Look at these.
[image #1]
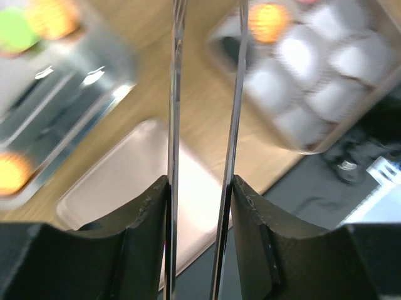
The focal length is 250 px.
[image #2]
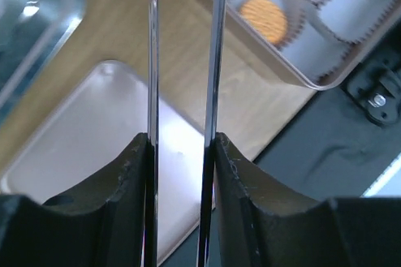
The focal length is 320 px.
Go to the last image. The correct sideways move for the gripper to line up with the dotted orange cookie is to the right.
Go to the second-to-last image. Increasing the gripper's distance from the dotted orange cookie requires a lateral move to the left.
